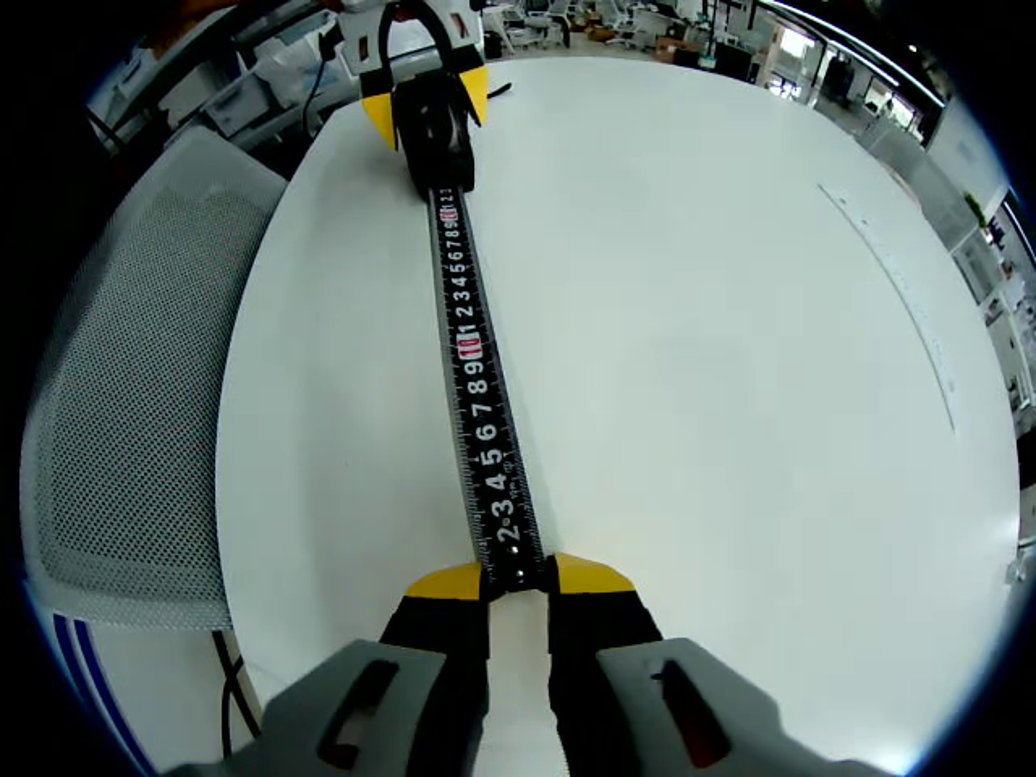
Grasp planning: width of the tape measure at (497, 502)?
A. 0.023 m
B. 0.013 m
A.
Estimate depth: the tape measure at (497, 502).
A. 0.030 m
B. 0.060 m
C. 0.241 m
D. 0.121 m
D.
